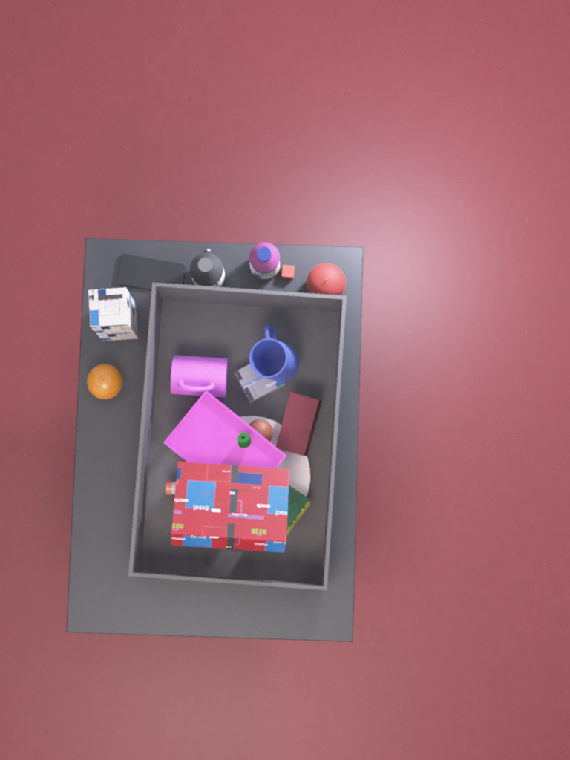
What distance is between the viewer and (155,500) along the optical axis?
10.228 feet

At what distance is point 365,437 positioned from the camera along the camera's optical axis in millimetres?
3772

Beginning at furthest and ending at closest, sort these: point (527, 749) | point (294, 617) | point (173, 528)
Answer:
point (527, 749) → point (294, 617) → point (173, 528)

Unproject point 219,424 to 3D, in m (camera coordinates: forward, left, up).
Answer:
(3.023, 0.136, -0.093)

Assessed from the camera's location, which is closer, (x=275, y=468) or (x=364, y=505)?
(x=275, y=468)

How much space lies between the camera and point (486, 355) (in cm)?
379.7

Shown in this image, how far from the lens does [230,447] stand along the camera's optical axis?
9.903ft

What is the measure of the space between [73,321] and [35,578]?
669 millimetres

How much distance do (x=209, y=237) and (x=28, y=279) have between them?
19.13 inches

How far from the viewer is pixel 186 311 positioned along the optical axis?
10.380ft

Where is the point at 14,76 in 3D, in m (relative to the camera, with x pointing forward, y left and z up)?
(3.880, 0.719, 0.805)

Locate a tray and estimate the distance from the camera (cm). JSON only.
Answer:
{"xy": [218, 437], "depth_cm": 302.1}

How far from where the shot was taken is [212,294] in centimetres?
304.9

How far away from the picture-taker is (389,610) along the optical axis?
12.211ft

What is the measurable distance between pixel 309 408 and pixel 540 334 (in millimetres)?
971

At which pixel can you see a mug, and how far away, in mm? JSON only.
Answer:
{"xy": [199, 375], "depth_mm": 3065}

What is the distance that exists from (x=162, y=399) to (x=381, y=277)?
35.62 inches

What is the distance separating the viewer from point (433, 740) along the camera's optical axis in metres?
3.685

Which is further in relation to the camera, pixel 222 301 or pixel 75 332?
pixel 75 332
